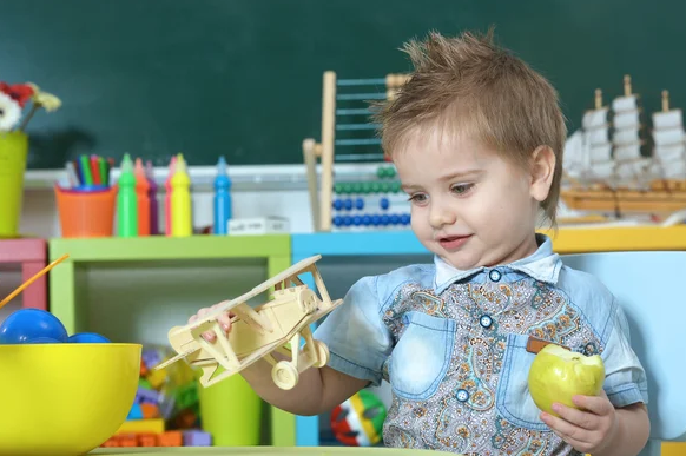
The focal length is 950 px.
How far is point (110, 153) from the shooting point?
2.42 metres

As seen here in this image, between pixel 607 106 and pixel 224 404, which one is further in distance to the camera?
pixel 607 106

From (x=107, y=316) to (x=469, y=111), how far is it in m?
1.64

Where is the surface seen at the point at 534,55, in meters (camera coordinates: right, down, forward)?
(0.50, -0.45, 2.46)

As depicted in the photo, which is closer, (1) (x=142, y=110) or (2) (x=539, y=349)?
(2) (x=539, y=349)

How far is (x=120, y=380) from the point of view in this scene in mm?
663

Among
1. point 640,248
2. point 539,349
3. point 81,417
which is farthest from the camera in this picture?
point 640,248

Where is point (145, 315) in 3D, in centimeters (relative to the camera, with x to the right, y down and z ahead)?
(-52, 23, 248)

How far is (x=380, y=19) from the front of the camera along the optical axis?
2.47 metres

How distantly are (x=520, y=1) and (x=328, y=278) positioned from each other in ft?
2.89

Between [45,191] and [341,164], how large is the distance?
2.51 feet

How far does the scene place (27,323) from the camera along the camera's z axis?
2.34 ft

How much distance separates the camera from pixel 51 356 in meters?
0.63

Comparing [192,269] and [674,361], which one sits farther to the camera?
[192,269]

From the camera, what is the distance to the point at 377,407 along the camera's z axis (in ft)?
7.02

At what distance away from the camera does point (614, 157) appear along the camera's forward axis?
7.86 ft

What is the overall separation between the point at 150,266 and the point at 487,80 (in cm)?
151

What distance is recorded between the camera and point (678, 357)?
41.3 inches

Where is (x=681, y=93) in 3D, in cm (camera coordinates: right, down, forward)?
(88, -35, 246)

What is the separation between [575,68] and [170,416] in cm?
135

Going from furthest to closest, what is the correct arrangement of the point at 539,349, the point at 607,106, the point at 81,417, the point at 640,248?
the point at 607,106, the point at 640,248, the point at 539,349, the point at 81,417

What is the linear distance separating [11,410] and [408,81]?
0.64 meters

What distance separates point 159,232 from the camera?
236 cm
